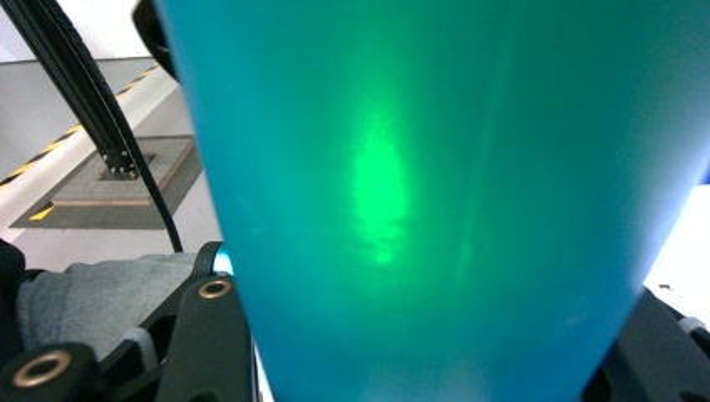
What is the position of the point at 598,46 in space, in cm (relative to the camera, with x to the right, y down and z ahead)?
(2.5, -1.6, 3.7)

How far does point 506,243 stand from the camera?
48 millimetres

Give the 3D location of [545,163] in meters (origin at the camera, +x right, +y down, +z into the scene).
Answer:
(0.022, -0.004, 0.043)

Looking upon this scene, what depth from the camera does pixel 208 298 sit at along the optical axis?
0.077m

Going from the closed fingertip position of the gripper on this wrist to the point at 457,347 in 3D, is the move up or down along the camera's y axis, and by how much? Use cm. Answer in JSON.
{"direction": "down", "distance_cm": 1.7}

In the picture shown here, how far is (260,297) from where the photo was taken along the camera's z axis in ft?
0.198

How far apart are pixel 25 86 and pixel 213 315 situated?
3188 mm

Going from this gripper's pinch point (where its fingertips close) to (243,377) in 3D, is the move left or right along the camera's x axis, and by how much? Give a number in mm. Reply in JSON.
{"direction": "left", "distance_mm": 27}

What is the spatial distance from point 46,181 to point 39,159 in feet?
0.710

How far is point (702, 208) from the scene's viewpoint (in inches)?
9.56

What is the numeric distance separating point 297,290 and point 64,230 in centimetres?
154.3

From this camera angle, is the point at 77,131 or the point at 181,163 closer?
the point at 181,163

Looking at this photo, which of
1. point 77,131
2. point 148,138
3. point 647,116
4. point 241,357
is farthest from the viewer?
point 77,131

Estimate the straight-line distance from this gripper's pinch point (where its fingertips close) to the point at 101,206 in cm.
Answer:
152.0

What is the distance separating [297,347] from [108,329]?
12.30 inches

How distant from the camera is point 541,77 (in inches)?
1.51

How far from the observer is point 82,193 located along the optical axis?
1359 millimetres

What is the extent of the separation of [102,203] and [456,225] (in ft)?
5.164

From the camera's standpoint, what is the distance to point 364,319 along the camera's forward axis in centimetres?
5.5

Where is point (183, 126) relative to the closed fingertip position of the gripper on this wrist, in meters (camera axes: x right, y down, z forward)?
(-0.831, -0.361, 1.629)

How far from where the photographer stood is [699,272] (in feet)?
0.679

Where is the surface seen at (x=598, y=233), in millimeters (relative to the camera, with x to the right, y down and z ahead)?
(33, 4, 48)

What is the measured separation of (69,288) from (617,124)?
40.0 centimetres

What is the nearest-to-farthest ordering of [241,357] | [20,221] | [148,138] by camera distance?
1. [241,357]
2. [20,221]
3. [148,138]

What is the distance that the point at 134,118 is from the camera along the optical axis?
6.087ft

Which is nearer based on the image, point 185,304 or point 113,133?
point 185,304

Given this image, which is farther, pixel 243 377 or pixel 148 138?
pixel 148 138
